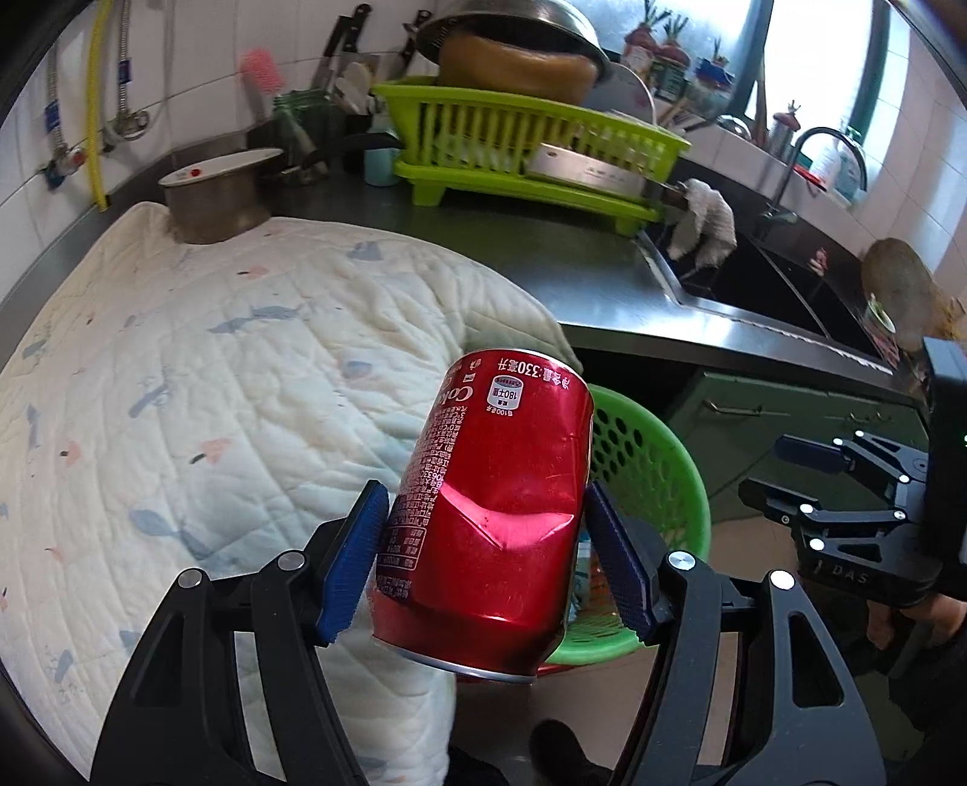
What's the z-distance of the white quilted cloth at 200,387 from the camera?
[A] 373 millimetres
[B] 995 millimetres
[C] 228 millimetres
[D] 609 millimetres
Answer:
C
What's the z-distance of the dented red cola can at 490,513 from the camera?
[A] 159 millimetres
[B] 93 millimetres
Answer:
B
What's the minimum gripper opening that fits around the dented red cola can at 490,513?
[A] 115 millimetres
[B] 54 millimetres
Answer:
B
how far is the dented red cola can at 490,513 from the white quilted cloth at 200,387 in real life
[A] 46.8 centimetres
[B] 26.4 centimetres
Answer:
B
